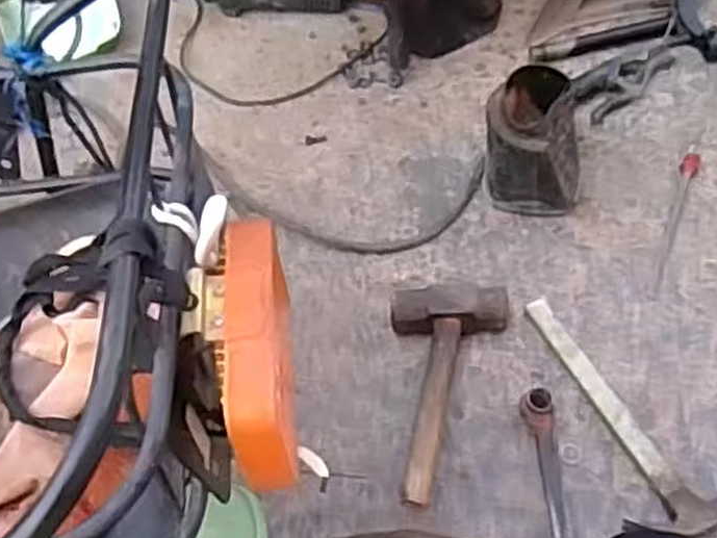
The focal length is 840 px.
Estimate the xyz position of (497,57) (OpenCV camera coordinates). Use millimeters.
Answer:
(229, -347, 1380)

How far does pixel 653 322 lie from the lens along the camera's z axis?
1025 mm

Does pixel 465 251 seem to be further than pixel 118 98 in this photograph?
No

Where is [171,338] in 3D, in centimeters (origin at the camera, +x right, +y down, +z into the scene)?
(-6.9, 2.6, 30.7)

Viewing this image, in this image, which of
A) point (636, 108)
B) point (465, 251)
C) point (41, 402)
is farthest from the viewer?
point (636, 108)

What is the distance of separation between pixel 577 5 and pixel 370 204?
501 millimetres

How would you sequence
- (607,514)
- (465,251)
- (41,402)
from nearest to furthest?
(41,402)
(607,514)
(465,251)

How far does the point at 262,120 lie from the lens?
134.8 cm

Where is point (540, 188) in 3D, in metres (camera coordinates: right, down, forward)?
(0.239, -0.105, 1.105)

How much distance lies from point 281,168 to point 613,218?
488 millimetres

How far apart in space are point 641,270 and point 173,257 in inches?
33.60

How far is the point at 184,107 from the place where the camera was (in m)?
0.402

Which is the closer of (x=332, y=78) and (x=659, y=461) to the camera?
(x=659, y=461)

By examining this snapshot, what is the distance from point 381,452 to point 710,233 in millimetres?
523

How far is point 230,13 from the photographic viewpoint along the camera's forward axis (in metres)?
1.524

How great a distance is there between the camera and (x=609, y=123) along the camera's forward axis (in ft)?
4.083

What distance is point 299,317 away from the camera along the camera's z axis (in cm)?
107.0

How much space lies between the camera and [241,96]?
1.400 m

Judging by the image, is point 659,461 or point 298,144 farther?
point 298,144

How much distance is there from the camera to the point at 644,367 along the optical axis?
98.7cm

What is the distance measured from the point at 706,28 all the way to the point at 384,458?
861mm

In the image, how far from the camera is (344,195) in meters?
1.221

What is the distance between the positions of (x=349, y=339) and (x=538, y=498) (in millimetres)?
304
